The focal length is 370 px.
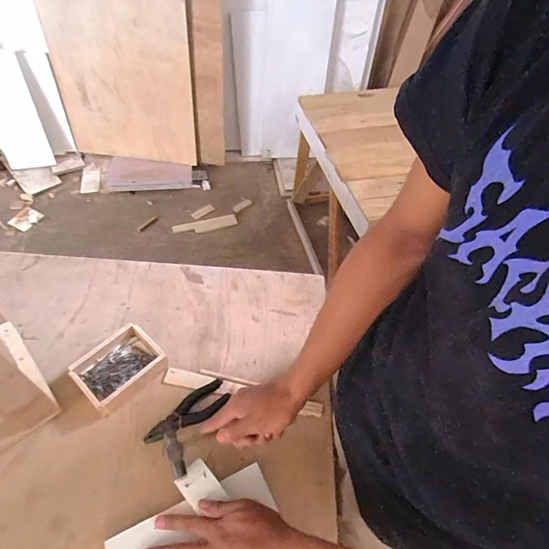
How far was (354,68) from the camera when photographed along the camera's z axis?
1.902m

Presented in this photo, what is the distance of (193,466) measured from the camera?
508 mm

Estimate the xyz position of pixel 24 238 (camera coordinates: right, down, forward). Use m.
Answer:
(-1.287, -0.187, 1.849)

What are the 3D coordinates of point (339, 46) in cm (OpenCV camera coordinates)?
(29.3, -104.7, 180.3)

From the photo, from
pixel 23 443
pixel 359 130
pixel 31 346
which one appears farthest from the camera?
pixel 359 130

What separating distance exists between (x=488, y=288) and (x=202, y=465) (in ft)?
1.414

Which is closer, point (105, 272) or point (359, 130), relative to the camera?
point (105, 272)

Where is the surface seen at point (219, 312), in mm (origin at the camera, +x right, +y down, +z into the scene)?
(-109, 74, 715)

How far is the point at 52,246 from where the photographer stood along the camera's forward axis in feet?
6.164

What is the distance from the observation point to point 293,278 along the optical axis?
0.782 meters

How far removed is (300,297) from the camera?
29.78 inches

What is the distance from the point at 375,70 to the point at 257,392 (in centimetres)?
193.2

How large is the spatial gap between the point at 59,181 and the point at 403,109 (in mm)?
2209

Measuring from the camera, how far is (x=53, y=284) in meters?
0.731

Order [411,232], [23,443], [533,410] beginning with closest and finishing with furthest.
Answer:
[533,410] < [411,232] < [23,443]

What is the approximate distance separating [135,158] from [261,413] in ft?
6.515

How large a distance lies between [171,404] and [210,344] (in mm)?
125

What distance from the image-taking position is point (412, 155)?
1331 millimetres

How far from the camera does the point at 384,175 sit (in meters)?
1.276

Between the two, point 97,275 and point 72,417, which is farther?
point 97,275

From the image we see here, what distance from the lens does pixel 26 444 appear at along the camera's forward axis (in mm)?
532

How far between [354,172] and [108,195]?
1.388 m

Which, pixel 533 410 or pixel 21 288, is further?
pixel 21 288
